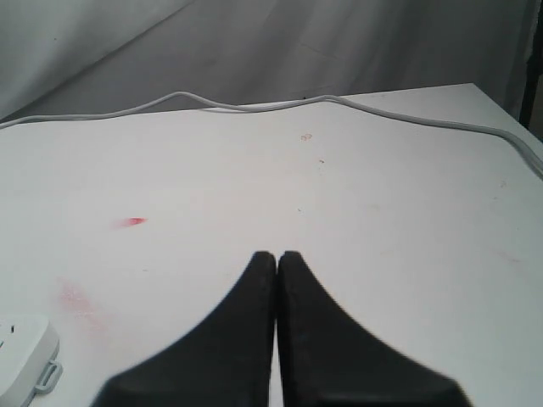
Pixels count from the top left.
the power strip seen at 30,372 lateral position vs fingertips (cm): left by 16.1
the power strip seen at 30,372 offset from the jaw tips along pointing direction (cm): 12.3
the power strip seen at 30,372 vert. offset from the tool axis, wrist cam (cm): down by 14.3
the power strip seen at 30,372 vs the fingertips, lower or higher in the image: lower
